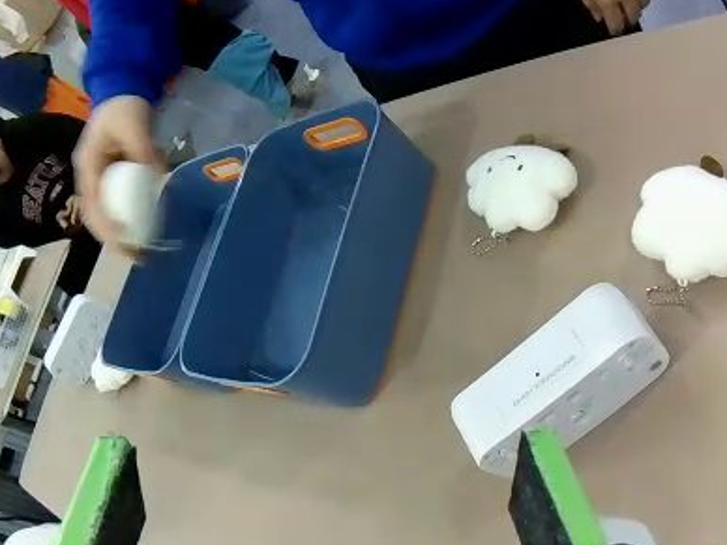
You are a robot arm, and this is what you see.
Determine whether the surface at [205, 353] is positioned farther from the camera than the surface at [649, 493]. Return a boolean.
True
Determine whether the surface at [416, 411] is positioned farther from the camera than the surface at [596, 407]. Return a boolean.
True
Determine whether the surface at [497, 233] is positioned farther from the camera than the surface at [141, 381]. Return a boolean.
False
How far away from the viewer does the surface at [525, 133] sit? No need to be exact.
0.59m
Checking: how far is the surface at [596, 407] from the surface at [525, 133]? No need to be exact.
0.27m
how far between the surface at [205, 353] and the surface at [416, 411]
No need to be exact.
0.24m
